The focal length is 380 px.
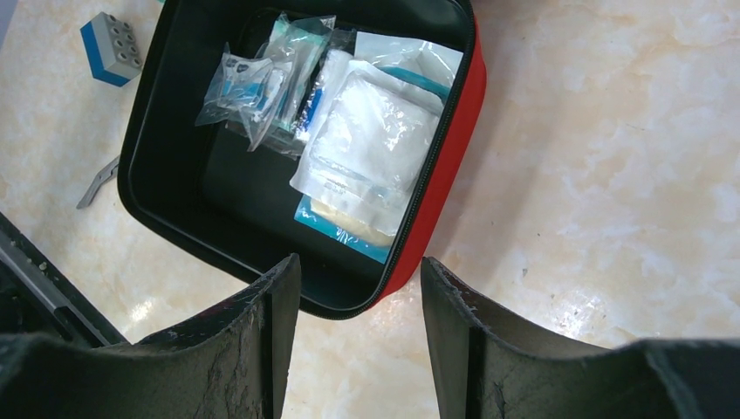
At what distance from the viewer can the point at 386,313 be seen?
324 millimetres

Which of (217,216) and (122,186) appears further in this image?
(217,216)

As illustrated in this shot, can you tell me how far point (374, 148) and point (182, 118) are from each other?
0.194 metres

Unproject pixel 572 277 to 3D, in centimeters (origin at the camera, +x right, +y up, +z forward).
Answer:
(14.9, -4.8, 27.6)

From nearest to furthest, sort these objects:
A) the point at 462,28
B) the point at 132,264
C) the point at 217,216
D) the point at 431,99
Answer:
the point at 462,28
the point at 431,99
the point at 217,216
the point at 132,264

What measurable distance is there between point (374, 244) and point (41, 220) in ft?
1.551

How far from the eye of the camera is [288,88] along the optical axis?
1.047ft

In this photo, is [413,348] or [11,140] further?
[11,140]

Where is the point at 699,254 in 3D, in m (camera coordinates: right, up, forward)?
(0.221, -0.028, 0.250)

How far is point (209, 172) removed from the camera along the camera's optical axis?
0.384 metres

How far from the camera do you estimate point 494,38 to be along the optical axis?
29.9 cm

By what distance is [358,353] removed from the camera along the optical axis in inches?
13.09

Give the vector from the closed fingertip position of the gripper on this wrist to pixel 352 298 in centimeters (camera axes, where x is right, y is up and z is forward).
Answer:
(-0.9, -4.2, 12.4)

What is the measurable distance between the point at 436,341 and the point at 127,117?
0.468 meters

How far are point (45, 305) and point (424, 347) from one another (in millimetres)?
488

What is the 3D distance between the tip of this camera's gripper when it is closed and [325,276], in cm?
17.0

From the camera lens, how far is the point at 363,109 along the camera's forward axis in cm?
27.6

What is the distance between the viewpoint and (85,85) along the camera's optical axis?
465 mm

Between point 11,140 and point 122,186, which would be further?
point 11,140

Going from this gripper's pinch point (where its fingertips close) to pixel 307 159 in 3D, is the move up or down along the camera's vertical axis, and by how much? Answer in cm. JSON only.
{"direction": "up", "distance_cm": 6.2}

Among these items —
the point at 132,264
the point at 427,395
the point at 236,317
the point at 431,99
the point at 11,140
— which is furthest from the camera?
the point at 11,140

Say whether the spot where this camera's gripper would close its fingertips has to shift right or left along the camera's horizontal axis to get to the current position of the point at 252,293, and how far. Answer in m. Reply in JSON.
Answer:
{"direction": "left", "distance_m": 0.028}

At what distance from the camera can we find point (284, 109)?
32.1 centimetres

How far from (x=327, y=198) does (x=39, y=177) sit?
450 mm

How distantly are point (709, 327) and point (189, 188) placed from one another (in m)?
0.439

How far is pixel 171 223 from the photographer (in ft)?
0.995

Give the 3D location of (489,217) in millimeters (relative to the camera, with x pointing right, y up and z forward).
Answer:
(94, -4, 297)
